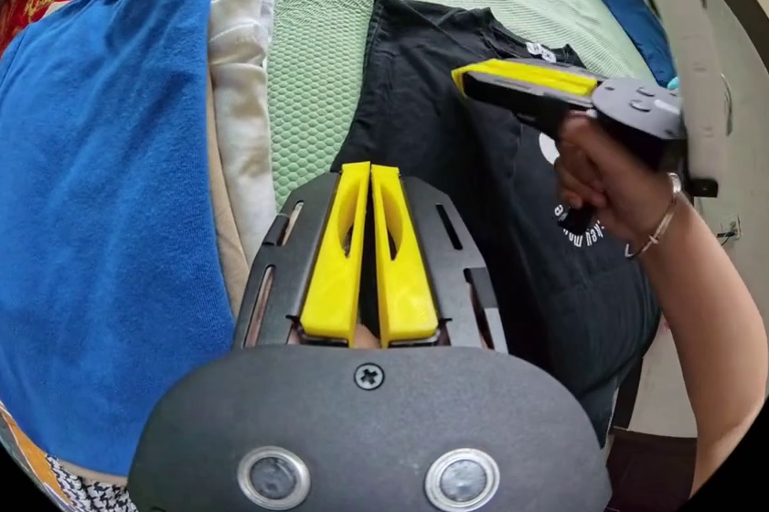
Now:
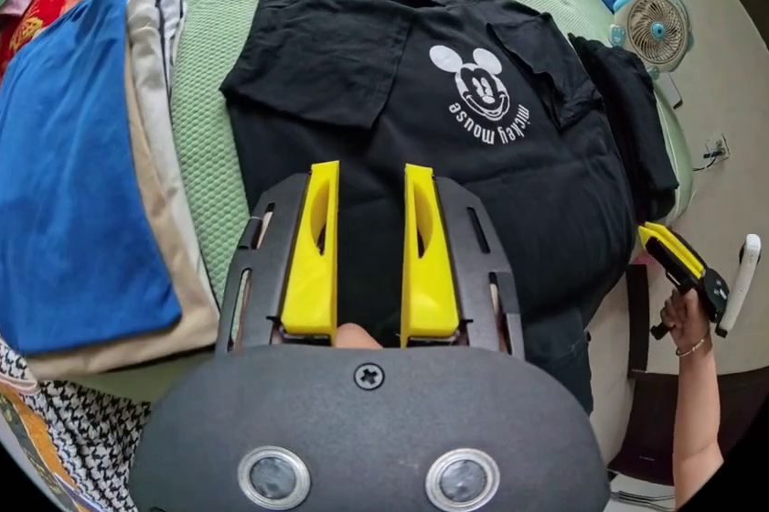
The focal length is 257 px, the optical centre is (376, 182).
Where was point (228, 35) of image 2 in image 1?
[332, 75]
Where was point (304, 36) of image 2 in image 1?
[428, 100]
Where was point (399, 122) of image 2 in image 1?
[517, 224]
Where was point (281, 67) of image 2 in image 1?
[406, 140]
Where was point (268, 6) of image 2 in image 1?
[382, 50]
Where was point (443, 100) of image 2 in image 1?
[551, 197]
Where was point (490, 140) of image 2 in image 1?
[580, 240]
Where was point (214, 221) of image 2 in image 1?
hidden
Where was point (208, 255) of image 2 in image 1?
hidden
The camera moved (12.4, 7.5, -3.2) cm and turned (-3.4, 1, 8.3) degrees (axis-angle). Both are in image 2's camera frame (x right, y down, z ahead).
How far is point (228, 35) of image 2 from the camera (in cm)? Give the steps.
Same point in image 1: (332, 75)
Lens distortion: too large to triangulate
Depth by eye ≈ 26.0 cm
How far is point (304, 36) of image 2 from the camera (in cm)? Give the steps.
Same point in image 1: (428, 100)
Lens distortion: too large to triangulate
Depth by eye ≈ 28.0 cm
